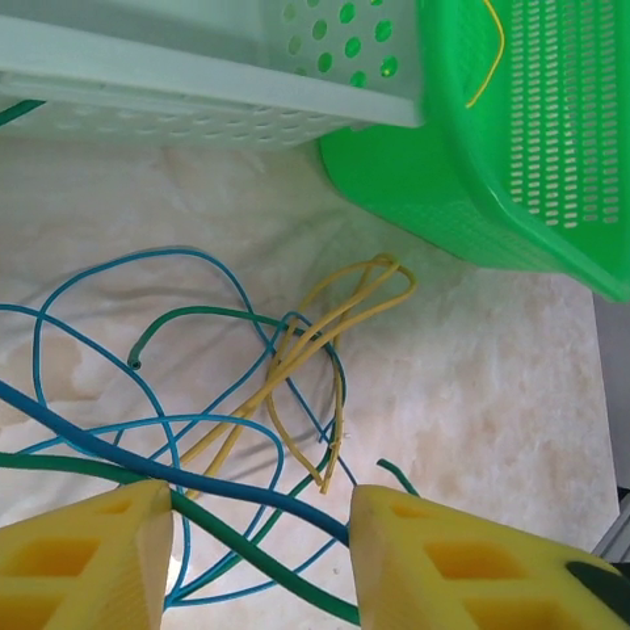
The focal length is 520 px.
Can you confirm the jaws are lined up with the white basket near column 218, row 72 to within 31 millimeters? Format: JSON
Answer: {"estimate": false}
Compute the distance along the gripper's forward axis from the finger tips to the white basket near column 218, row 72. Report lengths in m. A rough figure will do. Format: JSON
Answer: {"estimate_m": 0.08}
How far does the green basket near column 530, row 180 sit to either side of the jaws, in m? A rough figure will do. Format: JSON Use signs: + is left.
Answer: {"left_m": -0.20}
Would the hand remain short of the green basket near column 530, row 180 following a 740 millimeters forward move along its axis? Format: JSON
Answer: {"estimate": false}
